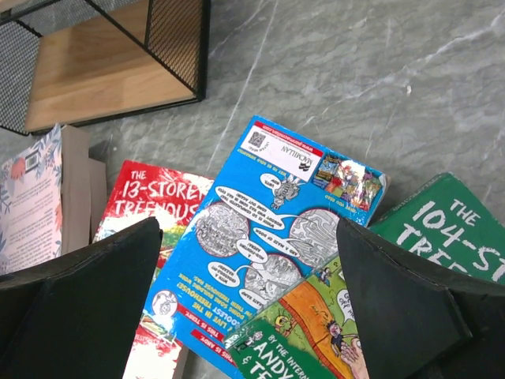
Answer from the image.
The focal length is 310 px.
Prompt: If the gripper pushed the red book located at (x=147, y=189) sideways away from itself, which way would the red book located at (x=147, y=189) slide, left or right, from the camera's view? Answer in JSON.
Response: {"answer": "left"}

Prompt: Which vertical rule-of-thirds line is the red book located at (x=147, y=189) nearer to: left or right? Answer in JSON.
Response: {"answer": "left"}

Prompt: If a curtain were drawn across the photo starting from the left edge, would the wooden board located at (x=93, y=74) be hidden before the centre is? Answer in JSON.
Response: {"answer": "yes"}

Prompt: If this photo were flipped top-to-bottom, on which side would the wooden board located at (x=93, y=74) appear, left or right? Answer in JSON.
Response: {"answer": "left"}

